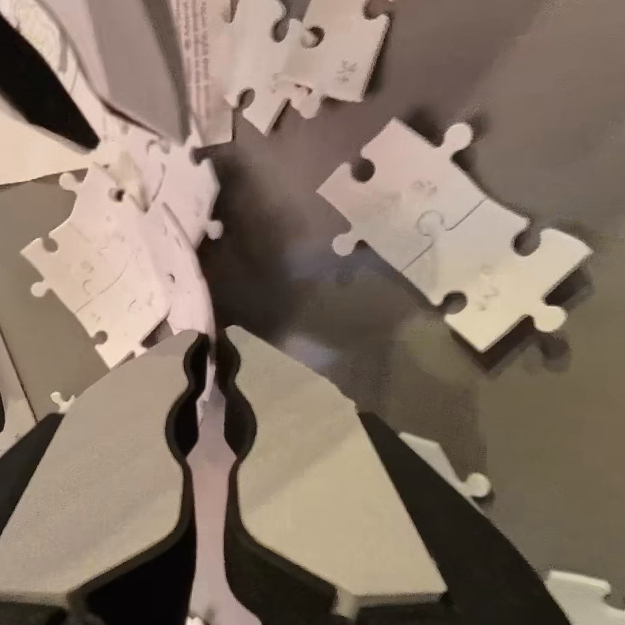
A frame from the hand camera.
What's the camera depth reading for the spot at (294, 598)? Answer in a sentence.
Relative to the camera, the spot at (294, 598) sits at a depth of 2.5 inches.
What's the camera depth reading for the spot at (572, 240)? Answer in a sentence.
Relative to the camera, the spot at (572, 240) sits at a depth of 4.5 inches.
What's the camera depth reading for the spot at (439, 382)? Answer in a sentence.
Relative to the camera, the spot at (439, 382) sits at a depth of 5.3 inches.
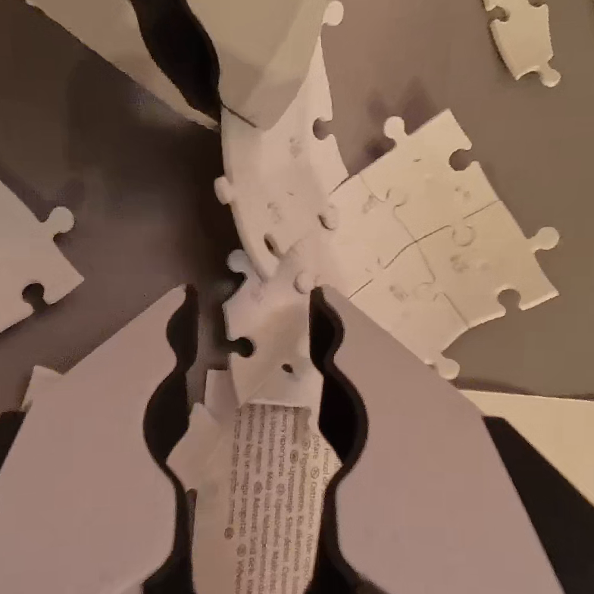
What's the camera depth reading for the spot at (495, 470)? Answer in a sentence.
Relative to the camera, the spot at (495, 470) sits at a depth of 3.3 inches.
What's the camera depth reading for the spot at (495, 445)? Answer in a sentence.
Relative to the camera, the spot at (495, 445) sits at a depth of 3.5 inches.
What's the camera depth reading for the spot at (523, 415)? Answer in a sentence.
Relative to the camera, the spot at (523, 415) sits at a depth of 7.3 inches.
